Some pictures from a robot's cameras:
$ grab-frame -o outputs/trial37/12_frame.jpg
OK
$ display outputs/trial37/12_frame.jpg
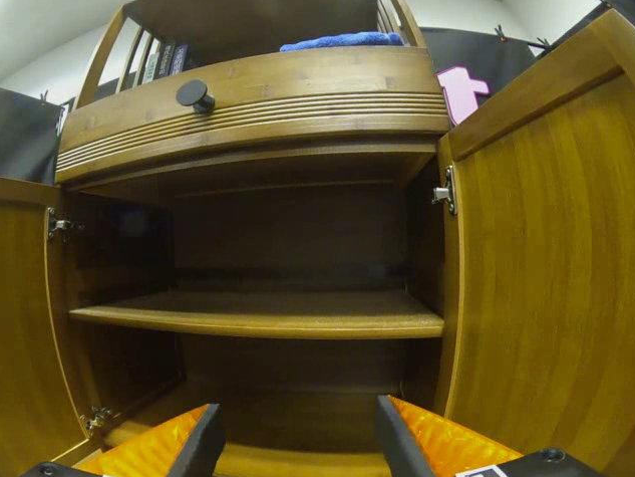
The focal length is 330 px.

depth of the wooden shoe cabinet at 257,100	353 mm
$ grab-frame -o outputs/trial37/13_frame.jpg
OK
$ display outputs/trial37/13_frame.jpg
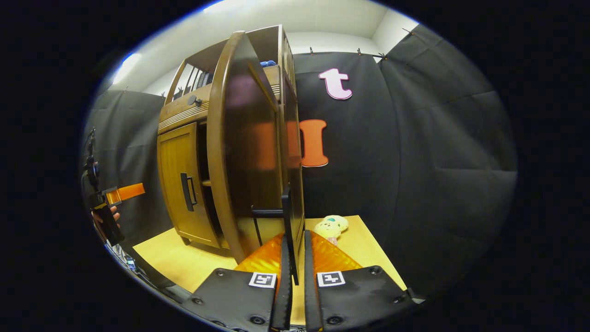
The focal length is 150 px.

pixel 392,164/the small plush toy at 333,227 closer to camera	the small plush toy at 333,227
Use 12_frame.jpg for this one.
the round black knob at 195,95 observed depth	318 mm
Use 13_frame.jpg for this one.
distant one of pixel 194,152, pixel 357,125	pixel 357,125
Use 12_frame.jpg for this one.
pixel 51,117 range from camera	1132 mm
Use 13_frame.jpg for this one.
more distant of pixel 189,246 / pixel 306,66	pixel 306,66
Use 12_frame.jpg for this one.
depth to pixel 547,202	160 mm
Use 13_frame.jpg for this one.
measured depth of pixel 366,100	817 mm
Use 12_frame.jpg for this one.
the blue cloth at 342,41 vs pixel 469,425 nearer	pixel 469,425
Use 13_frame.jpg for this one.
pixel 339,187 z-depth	919 mm
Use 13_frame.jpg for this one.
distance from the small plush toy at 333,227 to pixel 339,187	347 mm
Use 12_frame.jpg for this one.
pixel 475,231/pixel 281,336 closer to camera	pixel 475,231
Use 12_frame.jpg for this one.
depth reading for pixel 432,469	72 mm
